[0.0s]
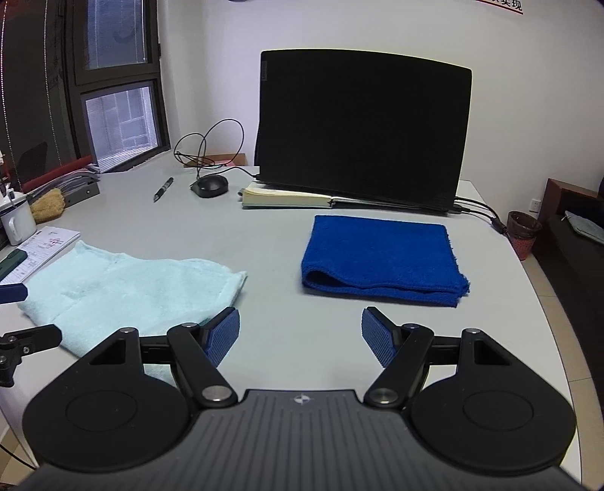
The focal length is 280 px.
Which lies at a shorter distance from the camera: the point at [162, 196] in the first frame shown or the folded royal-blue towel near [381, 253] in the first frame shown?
the folded royal-blue towel near [381, 253] in the first frame shown
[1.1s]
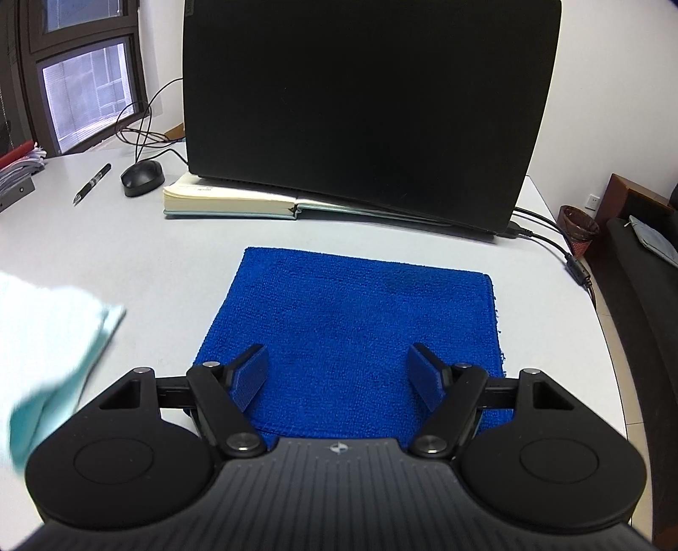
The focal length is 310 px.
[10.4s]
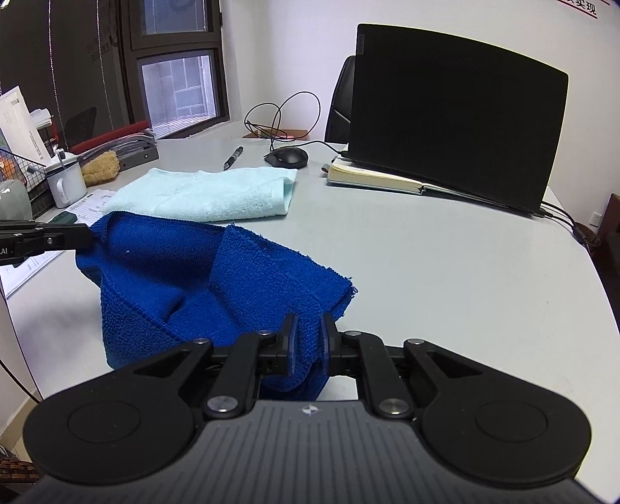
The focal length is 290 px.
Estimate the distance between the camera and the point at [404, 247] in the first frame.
roughly 11.9 inches
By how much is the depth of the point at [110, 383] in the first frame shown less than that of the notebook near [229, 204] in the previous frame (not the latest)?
9.1 inches
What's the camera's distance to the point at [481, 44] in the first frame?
roughly 42.3 inches
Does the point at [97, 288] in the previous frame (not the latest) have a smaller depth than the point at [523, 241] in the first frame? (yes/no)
yes
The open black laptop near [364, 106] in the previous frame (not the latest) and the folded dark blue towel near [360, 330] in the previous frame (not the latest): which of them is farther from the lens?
the open black laptop
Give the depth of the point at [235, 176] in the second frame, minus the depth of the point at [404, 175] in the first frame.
-4.0 inches
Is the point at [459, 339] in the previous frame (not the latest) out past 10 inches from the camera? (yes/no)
no
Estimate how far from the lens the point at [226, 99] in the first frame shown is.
roughly 66.7 inches
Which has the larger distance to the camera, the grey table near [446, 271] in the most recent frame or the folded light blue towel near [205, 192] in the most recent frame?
the folded light blue towel
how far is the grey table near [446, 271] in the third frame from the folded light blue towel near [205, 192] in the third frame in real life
roughly 13.1 inches
